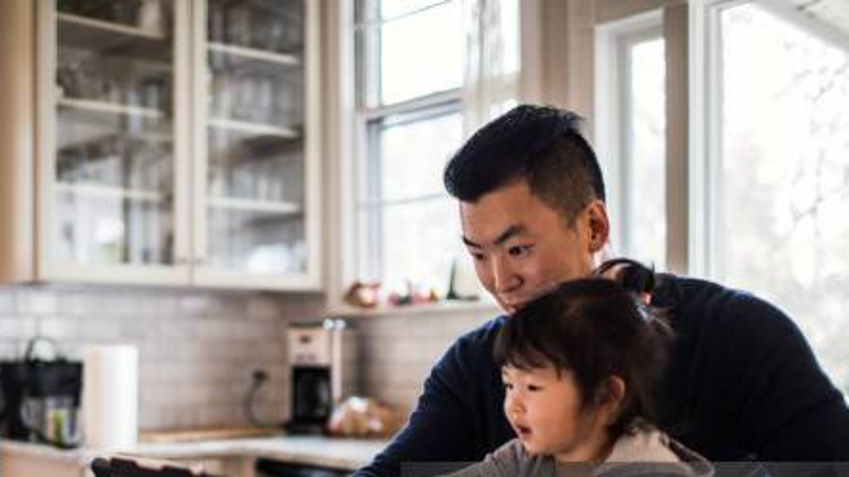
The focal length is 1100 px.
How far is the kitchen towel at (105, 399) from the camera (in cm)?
378.9
